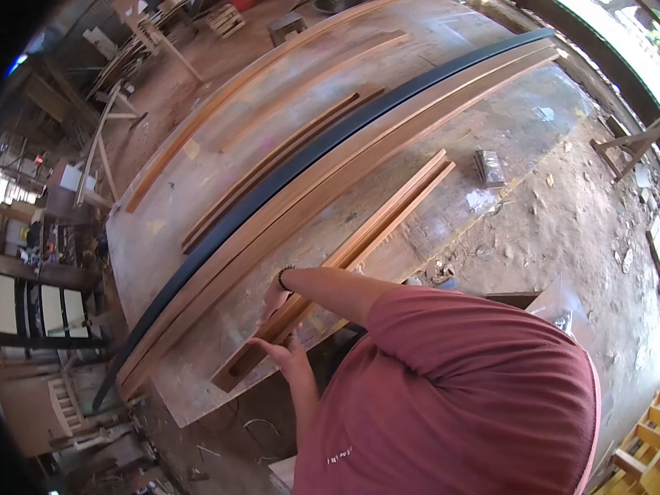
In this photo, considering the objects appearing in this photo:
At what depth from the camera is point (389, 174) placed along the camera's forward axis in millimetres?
704

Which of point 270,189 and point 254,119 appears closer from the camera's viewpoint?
point 270,189

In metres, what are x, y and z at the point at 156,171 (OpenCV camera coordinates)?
(-0.817, -0.354, 0.941)

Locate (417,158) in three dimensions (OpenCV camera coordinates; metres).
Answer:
(0.256, -0.269, 0.694)

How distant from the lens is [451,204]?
0.650 m

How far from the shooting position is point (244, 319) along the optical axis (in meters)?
0.751

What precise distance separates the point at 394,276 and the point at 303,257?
0.263 m

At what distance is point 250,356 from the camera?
58.4 centimetres

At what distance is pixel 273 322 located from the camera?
0.590 metres

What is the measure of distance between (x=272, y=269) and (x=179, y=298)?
15.07 inches

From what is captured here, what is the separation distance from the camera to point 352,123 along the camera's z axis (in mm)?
747

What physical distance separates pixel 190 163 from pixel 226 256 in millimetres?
498

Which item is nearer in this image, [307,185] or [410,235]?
[410,235]

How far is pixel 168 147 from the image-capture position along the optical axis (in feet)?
3.069

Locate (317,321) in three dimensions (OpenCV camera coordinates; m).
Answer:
(-0.037, 0.207, 0.694)

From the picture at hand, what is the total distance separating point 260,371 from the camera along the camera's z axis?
696 millimetres

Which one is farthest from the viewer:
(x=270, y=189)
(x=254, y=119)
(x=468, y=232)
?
(x=468, y=232)

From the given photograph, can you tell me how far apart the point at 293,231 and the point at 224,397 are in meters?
0.626

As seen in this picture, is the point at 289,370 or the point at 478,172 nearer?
the point at 289,370

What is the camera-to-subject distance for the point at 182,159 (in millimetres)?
937

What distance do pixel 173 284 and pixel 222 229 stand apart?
28.6cm

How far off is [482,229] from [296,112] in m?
1.224

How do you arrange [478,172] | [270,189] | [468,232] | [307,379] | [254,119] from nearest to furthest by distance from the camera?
[307,379], [478,172], [270,189], [254,119], [468,232]
